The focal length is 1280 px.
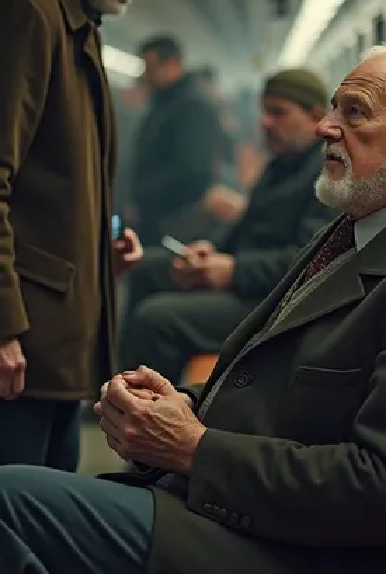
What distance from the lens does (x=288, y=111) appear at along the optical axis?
4699 mm

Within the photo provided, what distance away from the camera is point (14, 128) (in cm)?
262

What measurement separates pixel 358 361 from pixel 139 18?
547 inches

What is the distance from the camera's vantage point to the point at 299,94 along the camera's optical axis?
471 cm

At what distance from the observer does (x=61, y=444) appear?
3027 millimetres

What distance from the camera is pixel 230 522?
6.97 feet

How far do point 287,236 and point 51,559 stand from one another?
2660 mm

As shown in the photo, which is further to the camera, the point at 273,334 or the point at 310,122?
the point at 310,122

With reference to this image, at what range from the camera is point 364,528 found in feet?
6.65

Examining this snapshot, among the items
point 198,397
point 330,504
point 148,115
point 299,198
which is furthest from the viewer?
point 148,115

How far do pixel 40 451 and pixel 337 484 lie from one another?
39.4 inches

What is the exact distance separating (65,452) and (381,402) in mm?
1215

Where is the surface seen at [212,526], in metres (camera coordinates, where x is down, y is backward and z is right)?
(0.40, -2.13, 0.03)

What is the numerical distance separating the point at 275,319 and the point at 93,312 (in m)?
0.63

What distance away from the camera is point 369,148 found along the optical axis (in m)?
2.28

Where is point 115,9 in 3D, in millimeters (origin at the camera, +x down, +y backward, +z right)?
(-644, -2946, -179)

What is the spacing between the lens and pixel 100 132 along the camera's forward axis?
9.64 ft

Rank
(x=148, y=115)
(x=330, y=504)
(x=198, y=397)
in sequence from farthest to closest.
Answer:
(x=148, y=115) → (x=198, y=397) → (x=330, y=504)

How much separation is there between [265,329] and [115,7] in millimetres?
965

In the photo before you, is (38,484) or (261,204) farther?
(261,204)

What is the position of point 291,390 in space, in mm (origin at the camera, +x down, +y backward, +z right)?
(178, -2209, 169)

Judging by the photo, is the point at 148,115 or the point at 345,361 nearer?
the point at 345,361

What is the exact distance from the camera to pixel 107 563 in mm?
2135
